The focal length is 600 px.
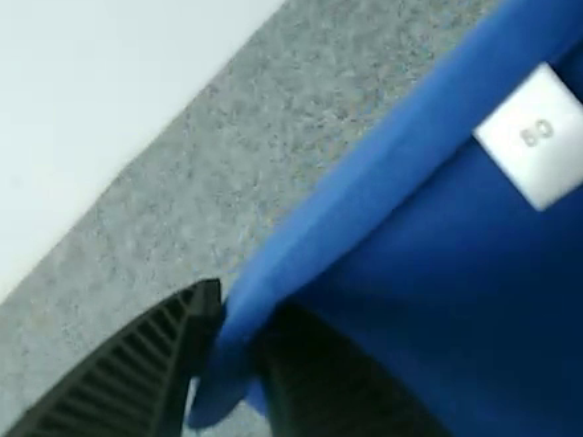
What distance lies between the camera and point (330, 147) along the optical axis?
1.001ft

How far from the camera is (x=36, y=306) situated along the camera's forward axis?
418 millimetres

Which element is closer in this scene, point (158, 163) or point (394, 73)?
point (394, 73)

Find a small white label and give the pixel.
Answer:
(542,135)

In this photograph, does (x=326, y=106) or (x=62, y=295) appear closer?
(x=326, y=106)

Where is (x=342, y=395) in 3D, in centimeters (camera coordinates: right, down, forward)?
(0.8, 2.8, 9.6)

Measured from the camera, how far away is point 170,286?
34.1cm

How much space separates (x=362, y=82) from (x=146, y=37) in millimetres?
140

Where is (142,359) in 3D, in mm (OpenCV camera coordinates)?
(-25, 24, 102)

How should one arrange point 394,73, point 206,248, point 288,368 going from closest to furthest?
point 288,368 < point 394,73 < point 206,248

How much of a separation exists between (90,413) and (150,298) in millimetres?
264

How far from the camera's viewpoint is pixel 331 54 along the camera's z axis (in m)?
0.329

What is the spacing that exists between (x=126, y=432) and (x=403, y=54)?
25.3 centimetres

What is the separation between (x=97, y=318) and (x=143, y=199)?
8.0 centimetres

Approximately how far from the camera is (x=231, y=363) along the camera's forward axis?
0.401 feet

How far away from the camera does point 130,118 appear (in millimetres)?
393

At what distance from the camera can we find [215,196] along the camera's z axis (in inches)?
13.60

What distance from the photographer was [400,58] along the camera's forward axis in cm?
29.9
